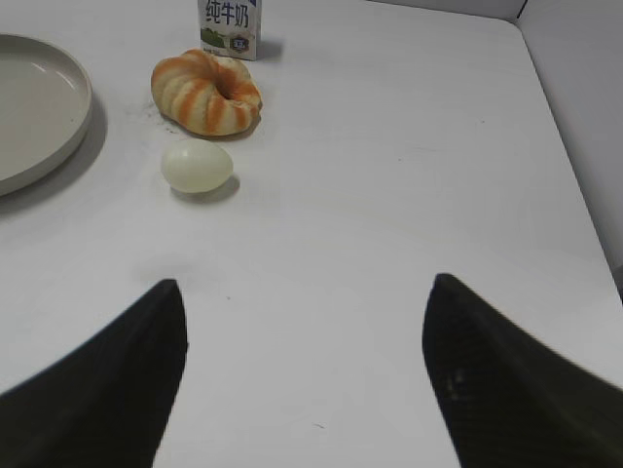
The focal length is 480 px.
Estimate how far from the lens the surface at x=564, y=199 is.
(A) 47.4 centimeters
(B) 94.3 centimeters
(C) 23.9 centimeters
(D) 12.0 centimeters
A
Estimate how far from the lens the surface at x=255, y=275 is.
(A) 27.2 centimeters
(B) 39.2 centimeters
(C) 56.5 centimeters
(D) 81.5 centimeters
B
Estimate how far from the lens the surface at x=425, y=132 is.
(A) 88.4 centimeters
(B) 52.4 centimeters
B
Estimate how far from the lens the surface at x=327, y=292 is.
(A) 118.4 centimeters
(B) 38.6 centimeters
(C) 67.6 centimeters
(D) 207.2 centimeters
B
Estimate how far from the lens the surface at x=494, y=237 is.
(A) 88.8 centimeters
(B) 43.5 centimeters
B
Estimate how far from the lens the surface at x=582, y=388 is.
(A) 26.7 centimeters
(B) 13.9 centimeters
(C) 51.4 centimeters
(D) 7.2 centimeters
D
